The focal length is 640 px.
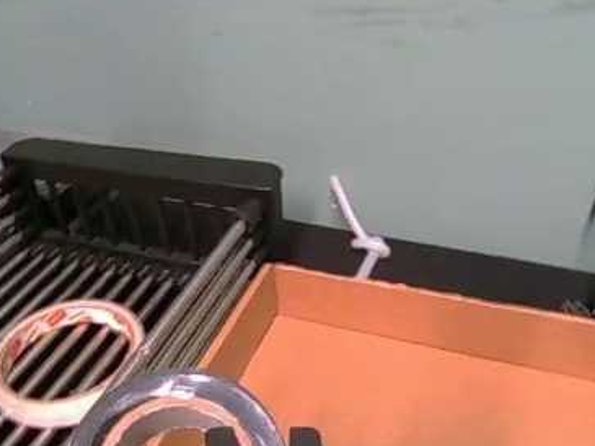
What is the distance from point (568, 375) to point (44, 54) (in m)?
0.458

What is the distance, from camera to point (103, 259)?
45.8 cm

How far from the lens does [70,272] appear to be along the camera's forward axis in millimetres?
447

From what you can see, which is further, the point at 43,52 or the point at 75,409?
the point at 43,52

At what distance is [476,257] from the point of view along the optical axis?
0.453m

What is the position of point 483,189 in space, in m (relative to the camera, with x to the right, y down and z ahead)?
(0.123, -0.022, 0.443)

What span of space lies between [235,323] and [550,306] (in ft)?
0.647

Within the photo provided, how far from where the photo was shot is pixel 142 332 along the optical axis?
1.220ft

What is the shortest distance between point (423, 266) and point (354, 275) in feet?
0.156

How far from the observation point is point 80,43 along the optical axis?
0.508 meters

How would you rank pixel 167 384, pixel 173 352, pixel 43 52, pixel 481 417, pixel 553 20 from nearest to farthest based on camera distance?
pixel 167 384
pixel 173 352
pixel 481 417
pixel 553 20
pixel 43 52

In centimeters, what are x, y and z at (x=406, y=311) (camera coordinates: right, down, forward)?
(6.2, 5.2, 37.6)

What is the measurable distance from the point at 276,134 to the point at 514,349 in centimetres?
22.6

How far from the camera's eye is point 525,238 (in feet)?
1.476

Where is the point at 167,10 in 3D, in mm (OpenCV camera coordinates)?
(-94, -153, 461)

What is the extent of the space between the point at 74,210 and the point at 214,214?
13.7 cm

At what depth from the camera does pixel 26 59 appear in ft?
1.773

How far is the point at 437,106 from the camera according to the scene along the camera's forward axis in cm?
42.4

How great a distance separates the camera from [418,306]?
0.372 meters

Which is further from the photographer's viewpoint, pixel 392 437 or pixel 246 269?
pixel 246 269

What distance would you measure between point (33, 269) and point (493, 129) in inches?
13.04

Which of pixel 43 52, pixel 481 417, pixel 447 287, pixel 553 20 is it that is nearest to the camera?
pixel 481 417

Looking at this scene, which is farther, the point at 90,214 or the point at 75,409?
the point at 90,214
